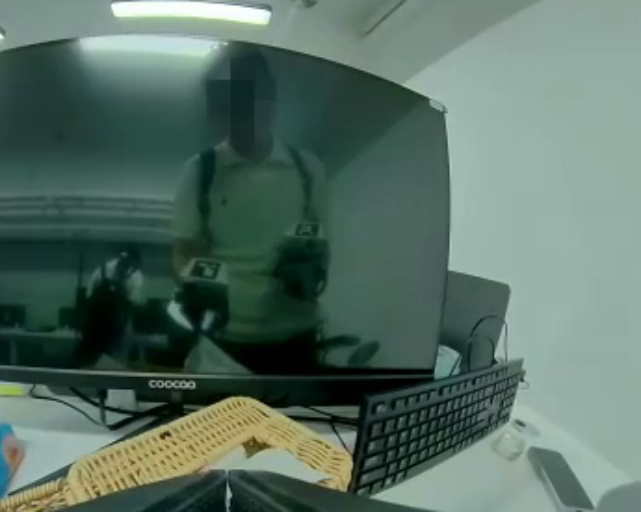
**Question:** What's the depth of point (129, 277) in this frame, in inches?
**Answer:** Around 8.0 inches

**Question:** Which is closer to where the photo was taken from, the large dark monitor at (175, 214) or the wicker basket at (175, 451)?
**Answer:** The wicker basket

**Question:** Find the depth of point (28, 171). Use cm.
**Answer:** Around 17.0 centimetres

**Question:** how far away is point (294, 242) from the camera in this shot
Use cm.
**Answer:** Around 27.3 centimetres

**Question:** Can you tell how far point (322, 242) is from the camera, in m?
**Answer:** Around 0.286 metres

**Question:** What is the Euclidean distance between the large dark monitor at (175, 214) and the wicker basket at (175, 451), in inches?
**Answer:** Around 7.8 inches

